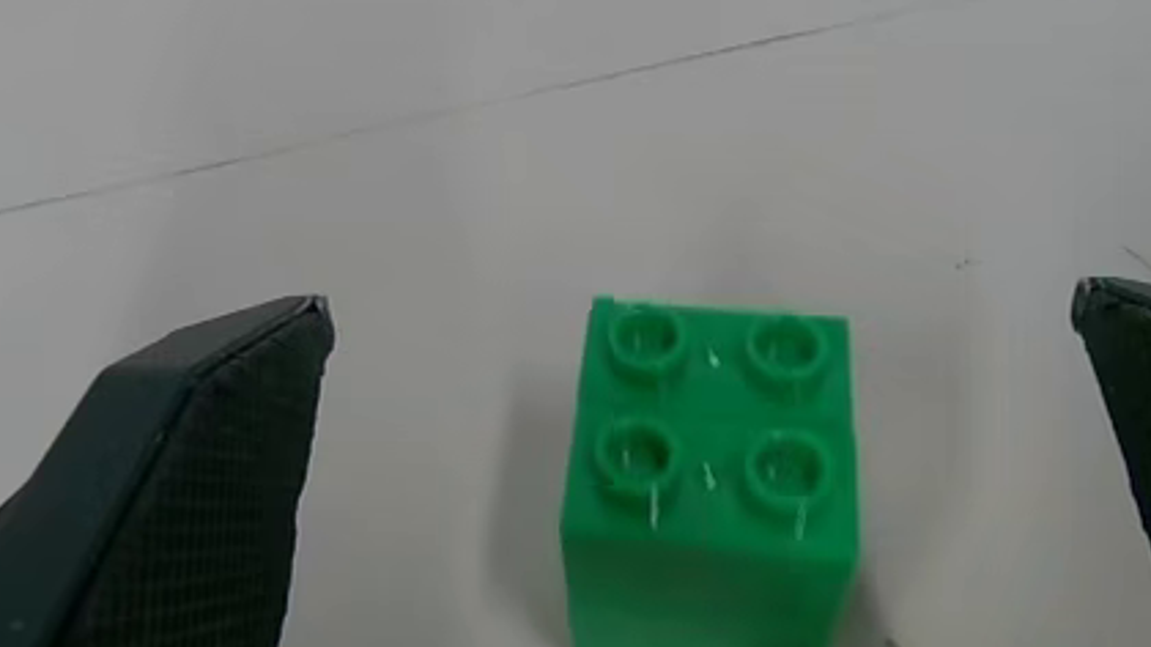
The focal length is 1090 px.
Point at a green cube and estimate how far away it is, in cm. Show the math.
Location: (713, 481)
Edges: (568, 477), (857, 503)
Size in the image = sqrt((857 - 568)^2 + (503 - 477)^2) = 290 px
True size ≈ 3.2 cm
Depth = focal length * true size / size in the image = 1090 * 3.2 / 290 = 12.0 cm
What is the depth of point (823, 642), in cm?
13.2
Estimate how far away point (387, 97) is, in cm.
23.0
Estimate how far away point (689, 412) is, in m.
0.13
